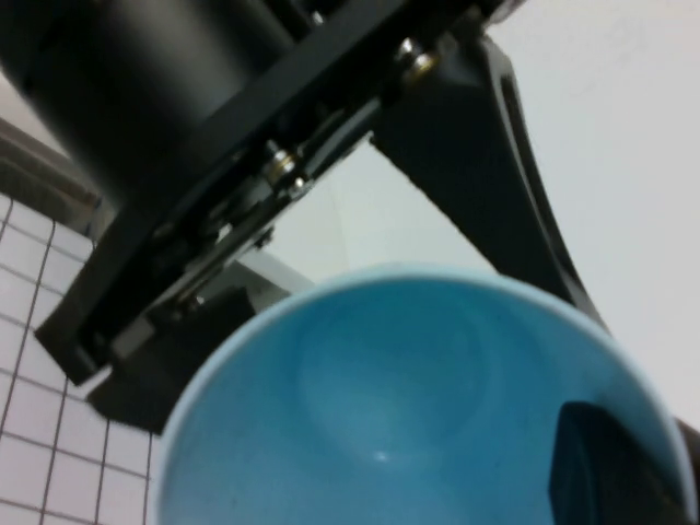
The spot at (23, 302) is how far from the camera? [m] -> 0.523 m.
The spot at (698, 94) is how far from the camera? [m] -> 0.563 m.
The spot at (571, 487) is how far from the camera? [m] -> 0.102 m.
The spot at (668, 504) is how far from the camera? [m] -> 0.081 m.
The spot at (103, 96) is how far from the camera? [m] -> 0.137 m.
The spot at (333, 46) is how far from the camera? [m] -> 0.116 m.
